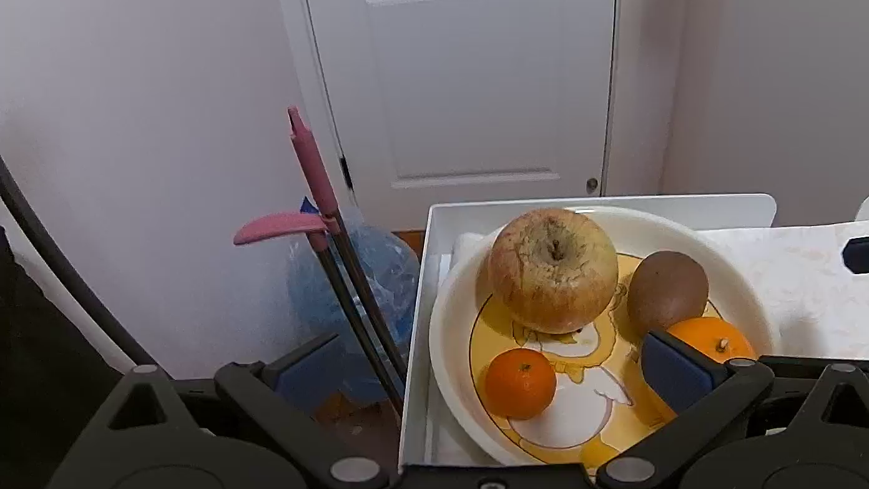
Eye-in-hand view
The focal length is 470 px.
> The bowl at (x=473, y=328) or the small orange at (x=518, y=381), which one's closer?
the small orange
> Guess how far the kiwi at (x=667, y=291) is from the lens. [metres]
0.253m
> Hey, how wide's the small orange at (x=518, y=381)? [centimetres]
3.6cm
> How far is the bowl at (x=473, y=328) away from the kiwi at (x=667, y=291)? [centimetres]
11.6cm
